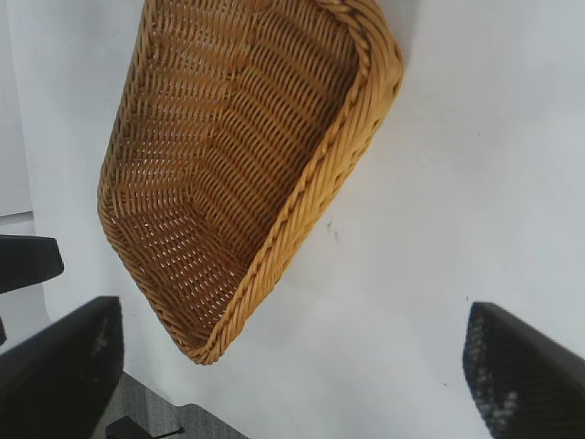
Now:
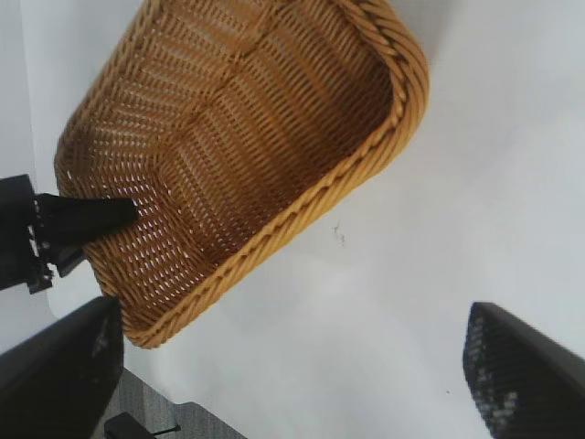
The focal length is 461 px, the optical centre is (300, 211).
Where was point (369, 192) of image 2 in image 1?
[363, 189]
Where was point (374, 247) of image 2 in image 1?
[369, 243]
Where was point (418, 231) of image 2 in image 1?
[412, 227]
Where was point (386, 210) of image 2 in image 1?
[379, 207]
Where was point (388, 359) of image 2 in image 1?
[386, 355]
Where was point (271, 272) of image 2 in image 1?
hidden
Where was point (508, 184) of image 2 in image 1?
[499, 177]
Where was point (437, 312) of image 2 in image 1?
[433, 306]
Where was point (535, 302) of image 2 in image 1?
[529, 293]
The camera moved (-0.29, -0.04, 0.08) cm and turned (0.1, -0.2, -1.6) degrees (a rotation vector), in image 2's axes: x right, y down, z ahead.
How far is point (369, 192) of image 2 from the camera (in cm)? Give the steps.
Match in image 1: (363, 189)
Lens distortion: small
Corrected for the turn = (363, 189) rotated by (-0.1, 0.2, 1.6) degrees = (365, 192)
Disparity in x = 365 - 369 = -4 px, too small to triangulate
Depth ~ 32.7 cm
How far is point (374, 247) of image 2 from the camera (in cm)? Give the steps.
Match in image 1: (369, 243)
Lens distortion: small
Corrected for the turn = (369, 243) rotated by (-0.1, 0.2, 1.6) degrees = (370, 246)
Disparity in x = 370 - 374 = -4 px, too small to triangulate
Depth ~ 33.1 cm
